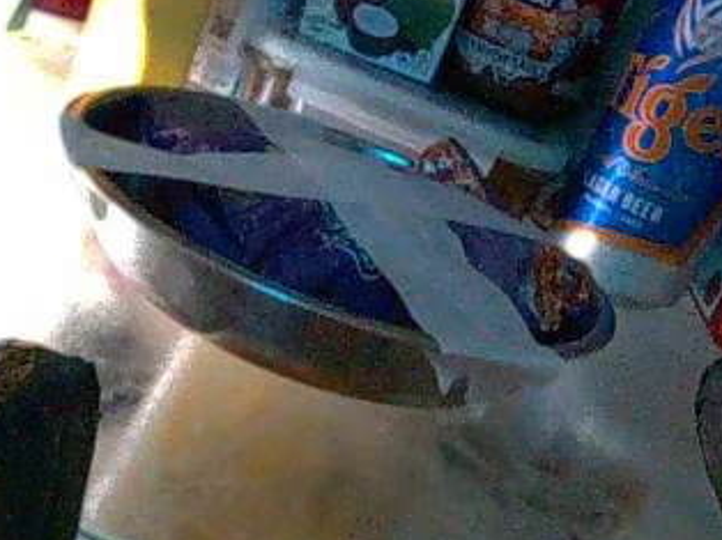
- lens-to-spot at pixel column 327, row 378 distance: 0.213 metres
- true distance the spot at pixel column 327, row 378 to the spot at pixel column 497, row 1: 0.240 metres
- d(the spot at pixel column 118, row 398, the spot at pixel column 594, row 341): 0.136 metres
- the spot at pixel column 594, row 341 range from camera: 0.240 metres
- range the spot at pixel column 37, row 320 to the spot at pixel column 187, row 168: 0.078 metres
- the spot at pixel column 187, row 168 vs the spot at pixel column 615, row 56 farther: the spot at pixel column 615, row 56
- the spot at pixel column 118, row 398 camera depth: 0.270 metres
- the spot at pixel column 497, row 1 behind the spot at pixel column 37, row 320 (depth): 0.121 metres
